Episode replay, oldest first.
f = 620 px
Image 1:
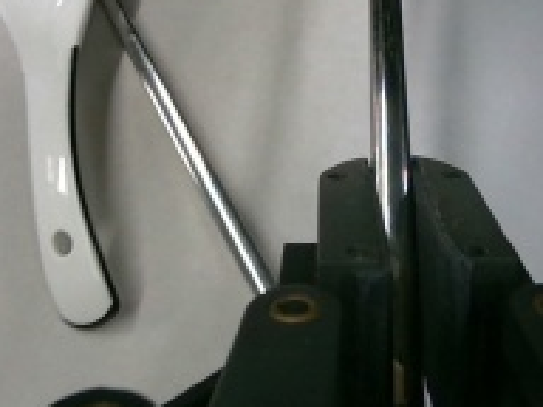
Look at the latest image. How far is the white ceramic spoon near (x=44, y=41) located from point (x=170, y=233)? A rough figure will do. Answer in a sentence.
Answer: As the crow flies, the white ceramic spoon near (x=44, y=41) to point (x=170, y=233) is 7 centimeters.
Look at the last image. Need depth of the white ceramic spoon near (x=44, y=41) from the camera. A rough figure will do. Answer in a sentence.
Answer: The distance between the lens and the white ceramic spoon near (x=44, y=41) is 18 centimeters.
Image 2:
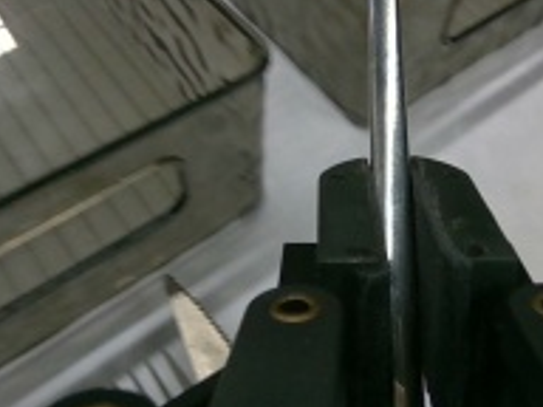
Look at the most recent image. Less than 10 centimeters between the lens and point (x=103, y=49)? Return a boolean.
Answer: false
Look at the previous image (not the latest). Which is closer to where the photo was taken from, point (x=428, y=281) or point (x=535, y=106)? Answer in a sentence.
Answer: Comparing point (x=428, y=281) and point (x=535, y=106), the smaller distance from the camera belongs to point (x=428, y=281).
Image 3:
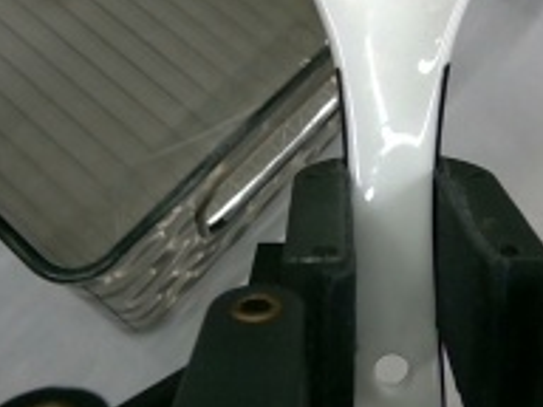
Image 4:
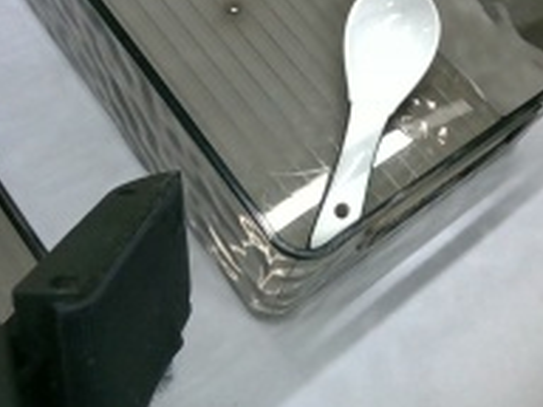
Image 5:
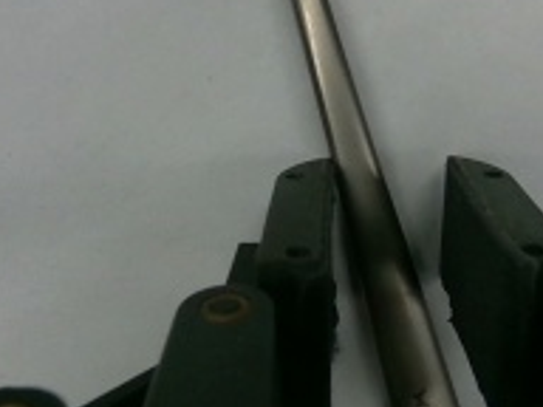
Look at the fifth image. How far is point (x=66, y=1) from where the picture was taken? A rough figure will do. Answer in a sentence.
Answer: The range from the camera to point (x=66, y=1) is 11 centimeters.
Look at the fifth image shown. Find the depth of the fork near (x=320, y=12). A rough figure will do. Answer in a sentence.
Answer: The camera sees the fork near (x=320, y=12) at a depth of 10 centimeters.
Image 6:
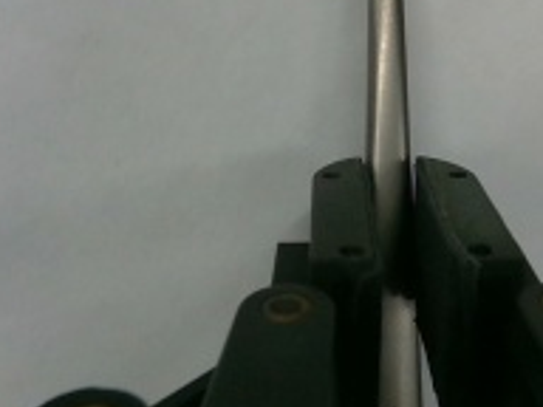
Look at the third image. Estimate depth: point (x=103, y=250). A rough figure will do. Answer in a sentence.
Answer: The image puts point (x=103, y=250) at a depth of 21 centimeters.
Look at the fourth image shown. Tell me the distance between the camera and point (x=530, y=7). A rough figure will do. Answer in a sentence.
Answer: Point (x=530, y=7) is at a depth of 23 centimeters.
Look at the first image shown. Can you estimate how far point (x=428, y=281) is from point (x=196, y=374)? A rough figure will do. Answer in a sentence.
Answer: As the crow flies, point (x=196, y=374) to point (x=428, y=281) is 8 centimeters.
